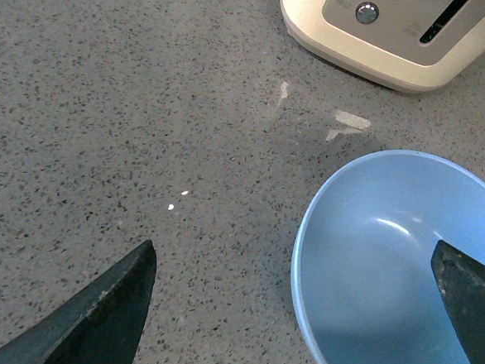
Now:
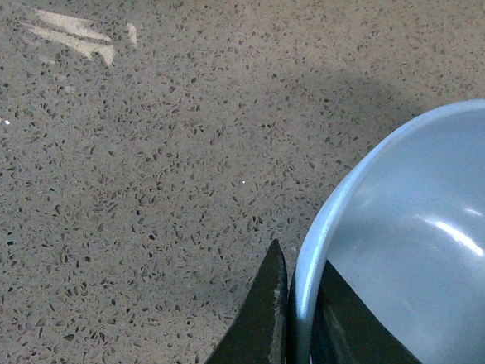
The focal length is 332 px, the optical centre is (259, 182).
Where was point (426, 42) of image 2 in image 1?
out of view
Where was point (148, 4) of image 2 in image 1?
[423, 121]
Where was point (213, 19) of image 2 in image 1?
[459, 135]
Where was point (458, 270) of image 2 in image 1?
out of view
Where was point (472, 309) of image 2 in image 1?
out of view
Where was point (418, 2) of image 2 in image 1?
out of view
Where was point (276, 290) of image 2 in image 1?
on the gripper
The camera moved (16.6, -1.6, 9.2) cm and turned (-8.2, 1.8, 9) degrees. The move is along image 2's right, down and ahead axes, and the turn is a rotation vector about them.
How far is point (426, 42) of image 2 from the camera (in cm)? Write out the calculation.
Same point in image 1: out of view, so can't triangulate
Depth ≈ 18.9 cm
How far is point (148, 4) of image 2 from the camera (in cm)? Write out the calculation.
Same point in image 1: (423, 121)
Lens distortion: small
Corrected for the turn = (423, 121) rotated by (8.2, -1.8, -9) degrees = (401, 46)
Parallax in x = 401 - 148 = 253 px
Pixels from centre = 401 - 259 = 142 px
Depth = (focal length × move right - pixels from centre × move ahead) / parallax = (332 × 16.6 - 142 × 9.2) / 253 = (5511.2 - 1306.4) / 253 = 4204.8 / 253 = 16.6 cm
